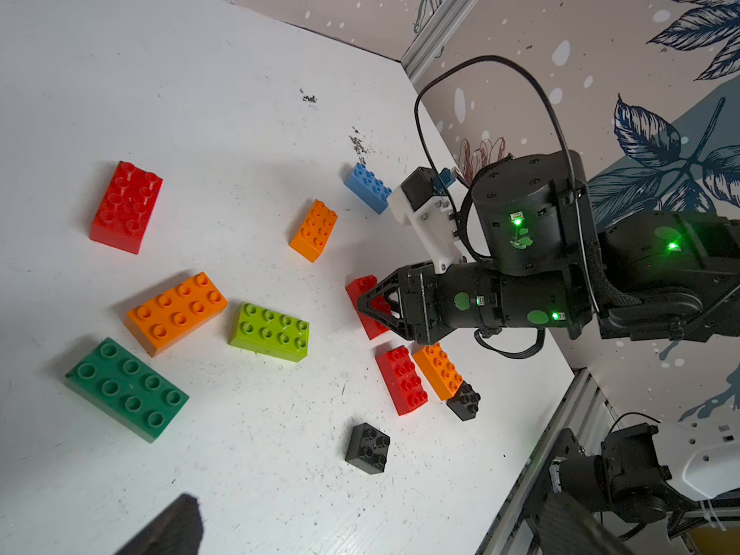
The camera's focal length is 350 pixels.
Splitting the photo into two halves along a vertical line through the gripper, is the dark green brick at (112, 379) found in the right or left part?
left
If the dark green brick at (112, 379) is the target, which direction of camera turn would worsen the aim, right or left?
right
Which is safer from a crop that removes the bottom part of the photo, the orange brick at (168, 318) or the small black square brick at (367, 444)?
the orange brick
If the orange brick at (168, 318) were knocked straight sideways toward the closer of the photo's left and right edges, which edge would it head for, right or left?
left
